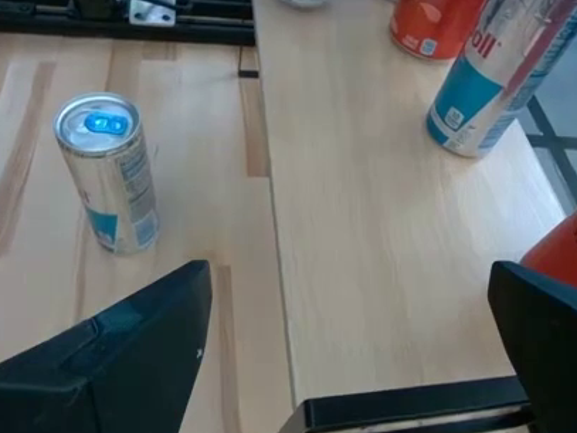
<question>the camera and the spot at (209,415) more than 500 millimetres apart?</question>
<answer>No</answer>
<question>How far away from the viewer does the shelf seen at (363,281) sit in millimetres? Roughly is fine.</question>
<answer>252 millimetres</answer>
<question>Can you tell how far the spot at (389,227) is from the camera in millimetres? Roughly is fine.</question>
<answer>273 millimetres</answer>
